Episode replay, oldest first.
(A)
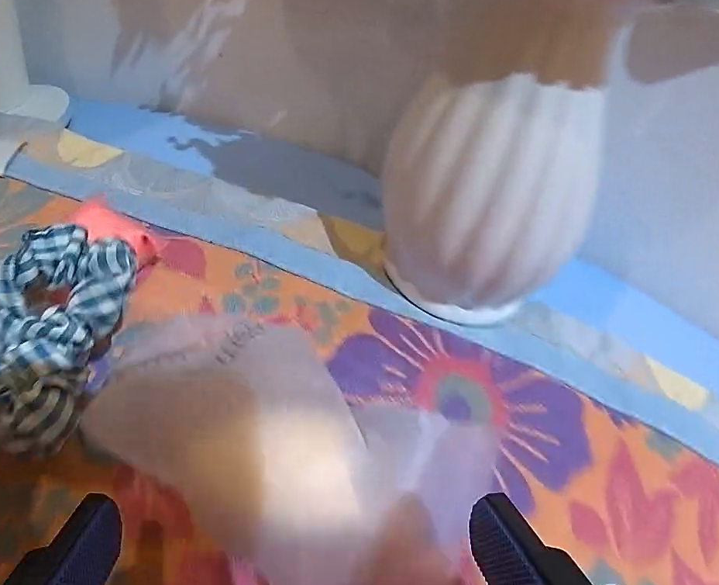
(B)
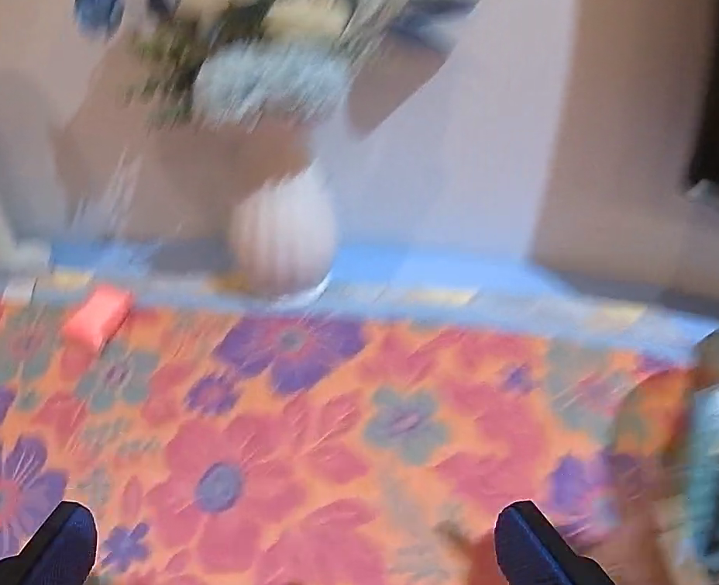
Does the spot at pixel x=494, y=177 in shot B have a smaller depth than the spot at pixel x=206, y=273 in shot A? no
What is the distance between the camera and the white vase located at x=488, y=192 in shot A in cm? 16.3
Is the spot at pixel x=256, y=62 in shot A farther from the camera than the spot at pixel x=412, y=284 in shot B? no
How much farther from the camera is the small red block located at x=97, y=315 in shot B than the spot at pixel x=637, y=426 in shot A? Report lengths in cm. 16.4
